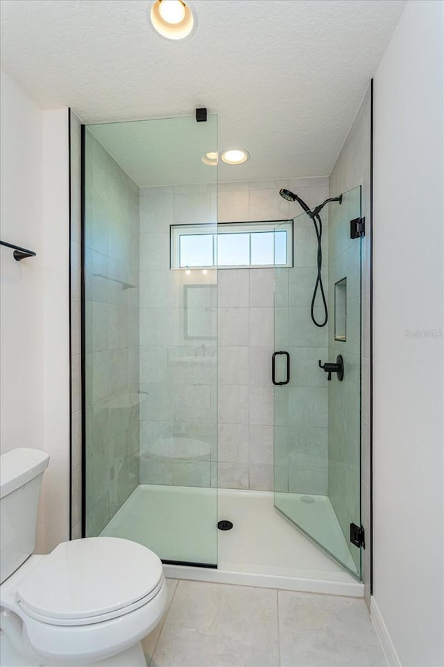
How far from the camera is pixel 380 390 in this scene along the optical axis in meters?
1.49

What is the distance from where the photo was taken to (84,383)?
6.40 ft

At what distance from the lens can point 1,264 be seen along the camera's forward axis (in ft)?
5.00

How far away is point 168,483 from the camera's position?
2072mm

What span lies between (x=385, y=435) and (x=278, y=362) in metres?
1.20

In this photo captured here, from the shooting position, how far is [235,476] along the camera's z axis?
108 inches

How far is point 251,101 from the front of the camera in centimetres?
173

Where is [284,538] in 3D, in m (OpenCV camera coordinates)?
(0.38, 1.25, 2.15)

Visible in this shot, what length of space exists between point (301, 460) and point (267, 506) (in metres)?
0.45

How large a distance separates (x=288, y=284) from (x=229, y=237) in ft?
2.13

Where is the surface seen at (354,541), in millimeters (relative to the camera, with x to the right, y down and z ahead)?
(654, 1029, 1741)

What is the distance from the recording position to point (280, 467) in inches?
99.4

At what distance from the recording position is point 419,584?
1.10 m

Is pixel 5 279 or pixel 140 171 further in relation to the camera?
pixel 140 171

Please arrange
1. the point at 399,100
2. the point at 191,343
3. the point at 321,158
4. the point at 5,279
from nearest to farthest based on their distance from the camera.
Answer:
1. the point at 399,100
2. the point at 5,279
3. the point at 191,343
4. the point at 321,158

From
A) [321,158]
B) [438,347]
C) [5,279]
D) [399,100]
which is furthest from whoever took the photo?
[321,158]

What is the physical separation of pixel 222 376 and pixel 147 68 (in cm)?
195

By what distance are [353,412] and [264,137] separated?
5.39 feet

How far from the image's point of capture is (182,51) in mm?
1403

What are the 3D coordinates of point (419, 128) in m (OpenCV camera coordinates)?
(0.62, -0.64, 1.10)

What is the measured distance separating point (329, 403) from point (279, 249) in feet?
3.68

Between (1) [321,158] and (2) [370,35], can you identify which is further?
(1) [321,158]

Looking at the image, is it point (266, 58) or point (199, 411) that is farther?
point (199, 411)
